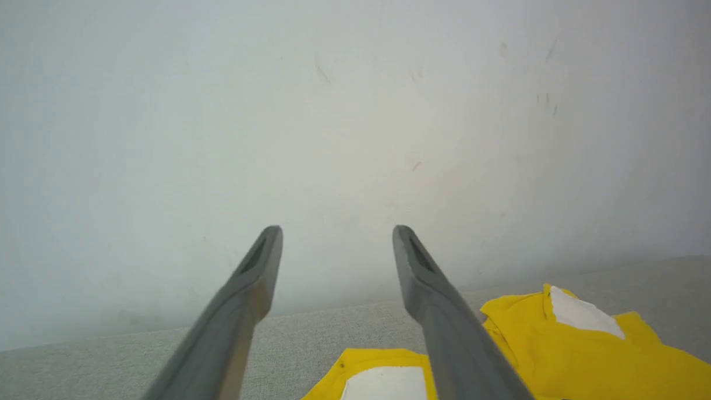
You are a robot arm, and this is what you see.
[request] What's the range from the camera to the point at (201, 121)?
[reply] That's 0.276 m.
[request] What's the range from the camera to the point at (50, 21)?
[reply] That's 0.215 m.
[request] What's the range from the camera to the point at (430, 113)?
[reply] That's 0.311 m.
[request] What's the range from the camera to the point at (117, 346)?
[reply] That's 0.265 m.
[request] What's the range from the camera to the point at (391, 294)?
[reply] That's 0.434 m.
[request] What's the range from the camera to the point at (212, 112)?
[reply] That's 0.274 m.
